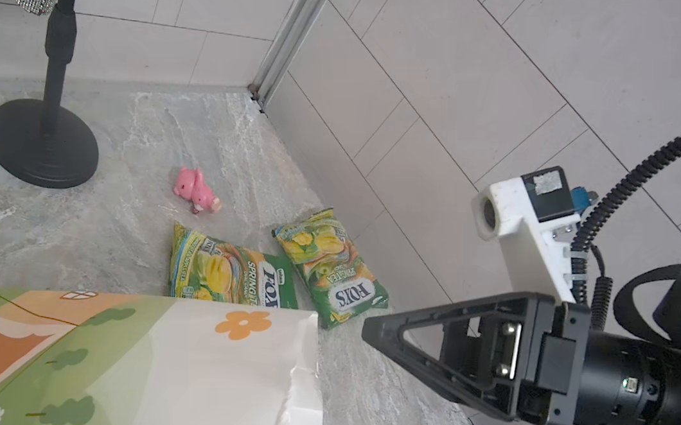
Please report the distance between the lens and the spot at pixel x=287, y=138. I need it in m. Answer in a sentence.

The spot at pixel x=287, y=138 lies at roughly 0.832 m from the camera.

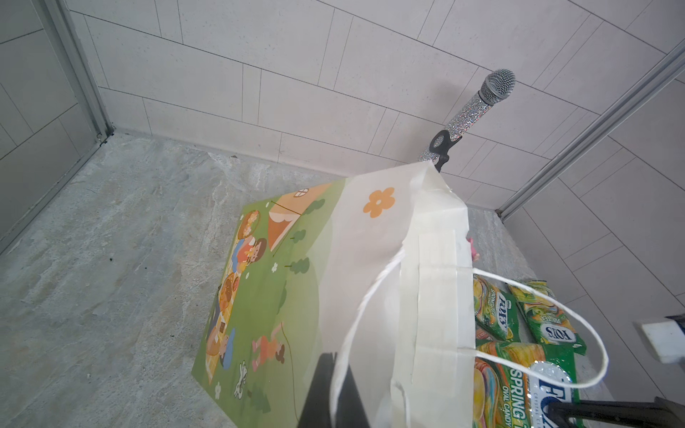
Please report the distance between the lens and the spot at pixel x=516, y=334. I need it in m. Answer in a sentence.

The spot at pixel x=516, y=334 lies at roughly 0.522 m from the camera.

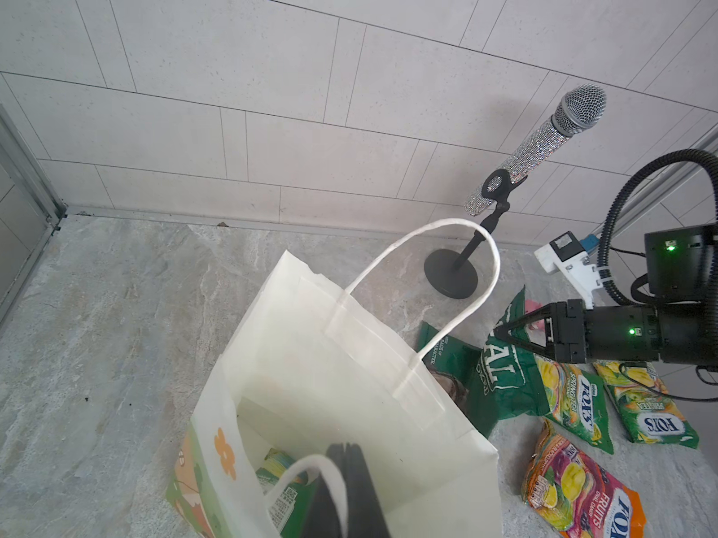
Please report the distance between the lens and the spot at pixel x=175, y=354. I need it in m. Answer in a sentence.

The spot at pixel x=175, y=354 lies at roughly 0.412 m from the camera.

